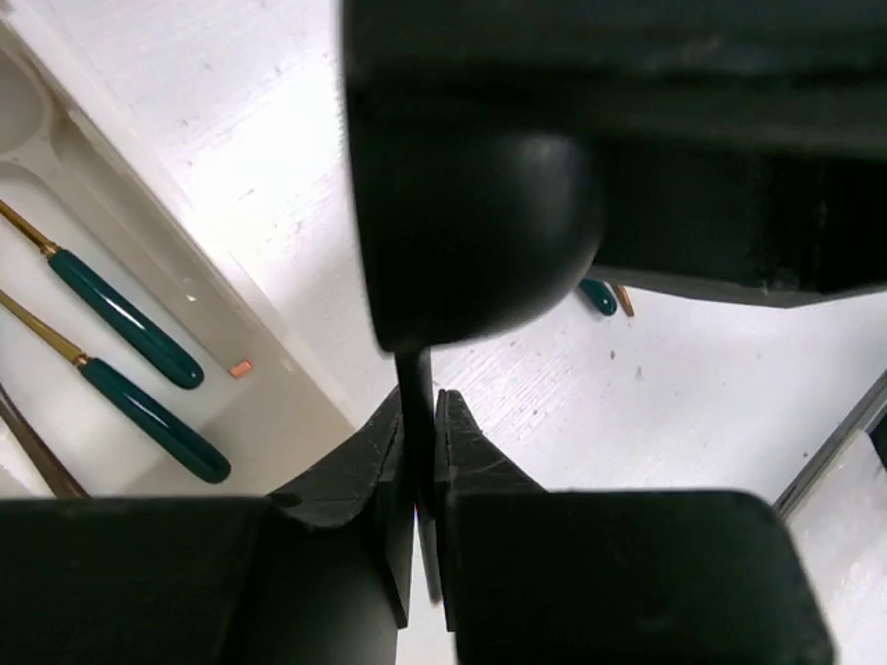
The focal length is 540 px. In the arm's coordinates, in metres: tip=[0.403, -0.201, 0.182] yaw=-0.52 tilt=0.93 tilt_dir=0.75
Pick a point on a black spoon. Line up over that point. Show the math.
Black spoon: pixel (471, 208)
Going straight down, the gripper lands at: (330, 366)
Offset right in the picture ≈ -0.022 m (as if seen from straight overhead; perspective puts the point's pixel right of the landing spot)
Offset up in the picture ≈ 0.033 m
Picture right, in the arm's axes = (cos(yaw), sin(yaw)) = (cos(-0.52), sin(-0.52)) = (0.868, -0.497)
Picture up, in the arm's axes = (-sin(yaw), cos(yaw)) = (0.497, 0.868)
Move = offset right × picture right + offset up × picture up = -0.022 × (0.868, -0.497) + 0.033 × (0.497, 0.868) = (-0.003, 0.040) m
Target = tip + move = (0.403, -0.201) + (-0.003, 0.040) = (0.400, -0.161) m
Distance to move = √((-0.003)² + 0.040²) = 0.040 m
Lined up already (within 0.02 m)? 0.040 ≥ 0.02, so no
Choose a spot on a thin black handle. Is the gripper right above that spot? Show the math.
Thin black handle: pixel (415, 381)
Going straight down, the gripper lands at: (330, 366)
Offset right in the picture ≈ -0.016 m (as if seen from straight overhead; perspective puts the point's pixel right of the landing spot)
Offset up in the picture ≈ 0.009 m (as if seen from straight overhead; perspective puts the point's pixel below the landing spot)
Picture right, in the arm's axes = (cos(yaw), sin(yaw)) = (cos(-0.52), sin(-0.52)) = (0.868, -0.497)
Picture up, in the arm's axes = (-sin(yaw), cos(yaw)) = (0.497, 0.868)
Move = offset right × picture right + offset up × picture up = -0.016 × (0.868, -0.497) + 0.009 × (0.497, 0.868) = (-0.009, 0.016) m
Target = tip + move = (0.403, -0.201) + (-0.009, 0.016) = (0.394, -0.185) m
Distance to move = √((-0.009)² + 0.016²) = 0.018 m
Lined up (within 0.02 m)? 0.018 < 0.02, so yes
